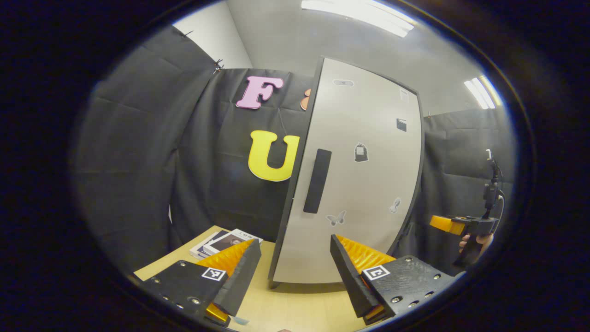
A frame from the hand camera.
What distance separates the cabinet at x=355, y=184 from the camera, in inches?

13.6 in

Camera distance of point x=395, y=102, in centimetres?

34.5 cm

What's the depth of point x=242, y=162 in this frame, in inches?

33.8 in

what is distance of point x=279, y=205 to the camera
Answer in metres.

0.853 m

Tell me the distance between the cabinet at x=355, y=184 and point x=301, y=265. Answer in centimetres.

31.0 cm

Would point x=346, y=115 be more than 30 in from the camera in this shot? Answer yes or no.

no

